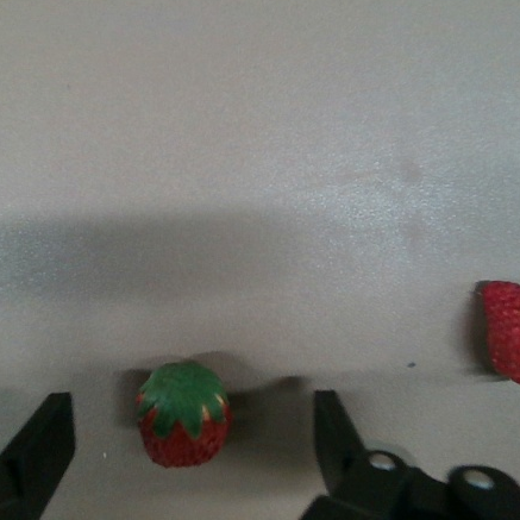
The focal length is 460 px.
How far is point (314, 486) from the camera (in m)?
0.165
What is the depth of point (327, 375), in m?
0.164
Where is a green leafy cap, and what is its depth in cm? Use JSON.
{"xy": [182, 389], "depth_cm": 14.9}
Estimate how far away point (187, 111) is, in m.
0.164
